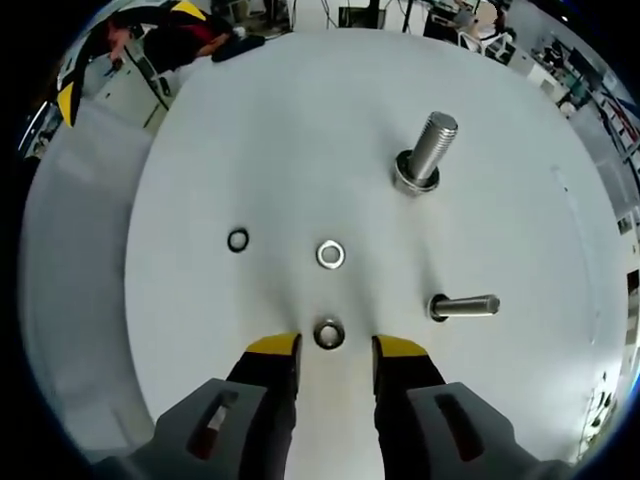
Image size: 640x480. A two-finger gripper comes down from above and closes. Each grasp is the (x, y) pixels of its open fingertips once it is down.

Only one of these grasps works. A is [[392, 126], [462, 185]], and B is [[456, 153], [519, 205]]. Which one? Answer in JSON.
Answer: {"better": "A", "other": "misses"}

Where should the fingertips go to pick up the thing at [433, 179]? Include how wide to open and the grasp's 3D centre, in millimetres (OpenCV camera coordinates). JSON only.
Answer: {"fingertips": [[385, 129], [468, 179]], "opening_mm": 66, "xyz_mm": [66, -61, 120]}

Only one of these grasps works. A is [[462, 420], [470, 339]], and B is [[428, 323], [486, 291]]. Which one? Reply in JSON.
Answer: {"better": "B", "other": "misses"}

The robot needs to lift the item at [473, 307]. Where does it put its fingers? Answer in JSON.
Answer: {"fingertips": [[444, 349], [473, 268]]}

